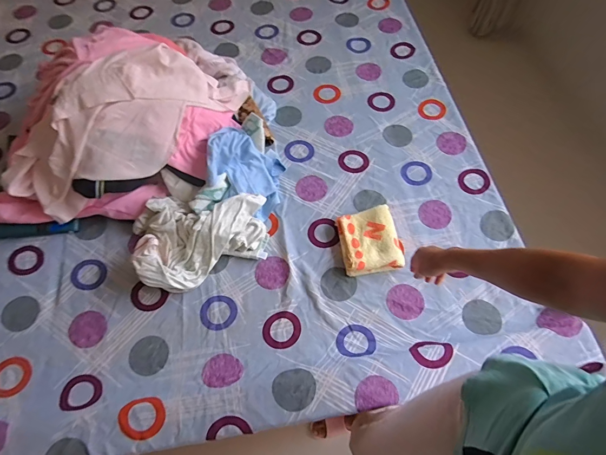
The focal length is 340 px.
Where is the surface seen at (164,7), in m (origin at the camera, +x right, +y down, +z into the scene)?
(-0.552, -0.874, 1.360)

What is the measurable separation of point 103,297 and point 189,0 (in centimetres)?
120.2

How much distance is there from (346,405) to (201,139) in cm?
75.4

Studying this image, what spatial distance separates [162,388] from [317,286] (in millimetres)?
438

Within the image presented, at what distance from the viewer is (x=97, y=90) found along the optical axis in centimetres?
80.3

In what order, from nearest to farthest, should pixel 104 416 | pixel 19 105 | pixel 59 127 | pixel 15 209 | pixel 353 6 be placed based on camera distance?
pixel 104 416
pixel 59 127
pixel 15 209
pixel 19 105
pixel 353 6

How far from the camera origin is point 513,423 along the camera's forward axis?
14.87 inches

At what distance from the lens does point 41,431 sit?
73.1cm

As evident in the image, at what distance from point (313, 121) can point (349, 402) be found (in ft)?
2.732

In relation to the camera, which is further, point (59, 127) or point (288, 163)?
point (288, 163)

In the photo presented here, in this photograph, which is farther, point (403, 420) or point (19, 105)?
point (19, 105)

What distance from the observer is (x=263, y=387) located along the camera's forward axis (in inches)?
29.52

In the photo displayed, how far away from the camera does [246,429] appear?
2.367 ft

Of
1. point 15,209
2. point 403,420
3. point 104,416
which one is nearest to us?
point 403,420

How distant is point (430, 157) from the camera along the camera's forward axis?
1066 mm

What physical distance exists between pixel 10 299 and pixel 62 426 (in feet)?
1.235

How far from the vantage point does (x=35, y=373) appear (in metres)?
0.814

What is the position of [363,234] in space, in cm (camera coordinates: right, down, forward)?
(16.4, 2.0, 93.1)

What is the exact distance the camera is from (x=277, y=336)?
83.9 cm

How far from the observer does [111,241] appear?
952mm

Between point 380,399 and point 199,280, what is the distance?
51.4cm

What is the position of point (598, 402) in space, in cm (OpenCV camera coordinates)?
(18.2, 10.7, 21.1)

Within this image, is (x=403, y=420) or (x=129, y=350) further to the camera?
(x=129, y=350)
